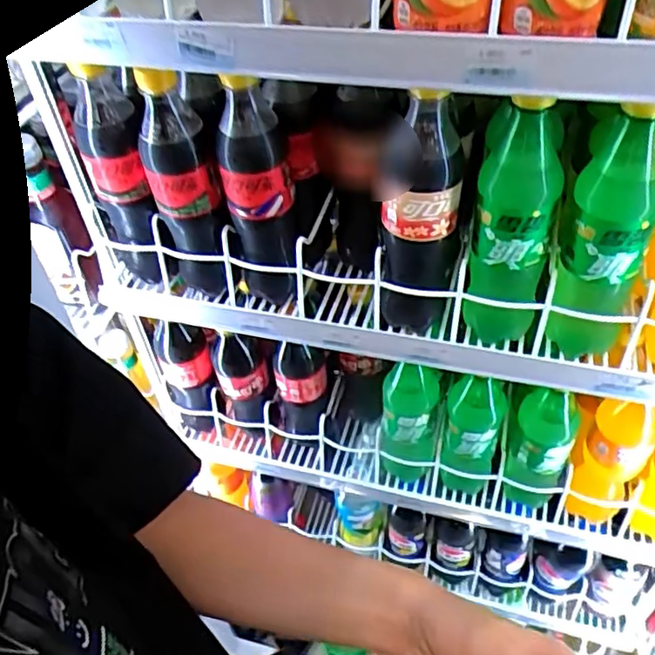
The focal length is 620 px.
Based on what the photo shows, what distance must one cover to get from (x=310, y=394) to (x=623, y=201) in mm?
414

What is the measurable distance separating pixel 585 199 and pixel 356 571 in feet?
0.984

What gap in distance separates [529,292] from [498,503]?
357 millimetres

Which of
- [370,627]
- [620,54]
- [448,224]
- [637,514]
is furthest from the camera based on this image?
[637,514]

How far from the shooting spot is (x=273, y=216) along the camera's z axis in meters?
0.535

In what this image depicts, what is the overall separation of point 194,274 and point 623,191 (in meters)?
0.387

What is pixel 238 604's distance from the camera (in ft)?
1.353

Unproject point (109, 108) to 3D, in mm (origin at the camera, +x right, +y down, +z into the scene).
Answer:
(-186, -187, 529)

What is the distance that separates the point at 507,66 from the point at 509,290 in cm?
20.1

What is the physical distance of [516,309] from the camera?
1.764 feet

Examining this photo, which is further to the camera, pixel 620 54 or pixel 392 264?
pixel 392 264

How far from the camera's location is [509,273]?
50.1 cm

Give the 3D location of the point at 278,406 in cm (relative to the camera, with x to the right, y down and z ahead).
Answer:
(-6.7, 10.7, 84.1)

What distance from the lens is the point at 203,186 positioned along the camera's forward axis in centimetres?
52.8

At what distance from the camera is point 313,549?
16.30 inches

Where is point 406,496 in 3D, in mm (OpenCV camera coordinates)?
(97, 208, 765)

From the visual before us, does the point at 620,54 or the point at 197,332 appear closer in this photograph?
the point at 620,54

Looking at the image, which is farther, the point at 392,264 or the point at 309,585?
the point at 392,264

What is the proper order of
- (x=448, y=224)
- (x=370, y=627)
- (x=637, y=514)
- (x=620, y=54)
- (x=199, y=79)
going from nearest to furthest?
(x=620, y=54) → (x=370, y=627) → (x=448, y=224) → (x=199, y=79) → (x=637, y=514)

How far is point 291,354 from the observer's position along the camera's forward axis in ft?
2.331

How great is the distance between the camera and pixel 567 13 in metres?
0.356

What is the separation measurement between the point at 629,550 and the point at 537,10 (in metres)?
0.606

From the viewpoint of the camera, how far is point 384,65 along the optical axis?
0.376m
